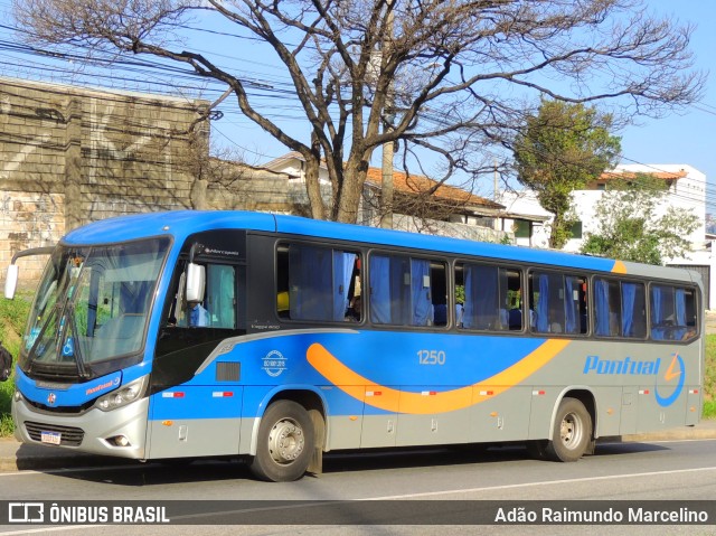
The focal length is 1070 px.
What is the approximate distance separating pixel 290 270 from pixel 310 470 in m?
2.45

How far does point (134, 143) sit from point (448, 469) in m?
20.1

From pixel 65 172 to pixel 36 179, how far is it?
2.90ft

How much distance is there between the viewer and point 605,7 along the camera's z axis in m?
20.6

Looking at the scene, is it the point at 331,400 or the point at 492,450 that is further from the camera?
the point at 492,450

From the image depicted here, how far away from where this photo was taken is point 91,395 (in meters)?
11.0

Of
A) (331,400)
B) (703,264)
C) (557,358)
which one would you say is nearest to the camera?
(331,400)

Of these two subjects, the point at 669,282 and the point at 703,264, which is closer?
the point at 669,282

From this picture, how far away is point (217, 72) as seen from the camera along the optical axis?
23609 mm

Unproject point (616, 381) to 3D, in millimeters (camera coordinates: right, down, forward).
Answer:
(4315, 1883, 17781)

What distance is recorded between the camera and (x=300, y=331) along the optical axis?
41.5ft

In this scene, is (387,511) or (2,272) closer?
(387,511)

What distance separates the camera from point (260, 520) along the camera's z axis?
375 inches

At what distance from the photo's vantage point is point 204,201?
3341 centimetres

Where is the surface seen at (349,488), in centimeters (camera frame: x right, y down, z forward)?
(-10, 251, 1216)

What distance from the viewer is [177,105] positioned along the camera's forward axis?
33.2m

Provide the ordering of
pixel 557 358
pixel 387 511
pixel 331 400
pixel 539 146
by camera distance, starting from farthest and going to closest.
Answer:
pixel 539 146 > pixel 557 358 > pixel 331 400 > pixel 387 511

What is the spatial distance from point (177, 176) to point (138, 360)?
22.9 metres

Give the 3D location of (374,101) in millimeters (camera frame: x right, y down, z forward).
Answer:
(351, -3607, 23094)

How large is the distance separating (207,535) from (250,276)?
403cm

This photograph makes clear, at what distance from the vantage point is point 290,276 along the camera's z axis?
41.5ft

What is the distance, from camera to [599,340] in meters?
17.4

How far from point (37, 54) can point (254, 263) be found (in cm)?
1151
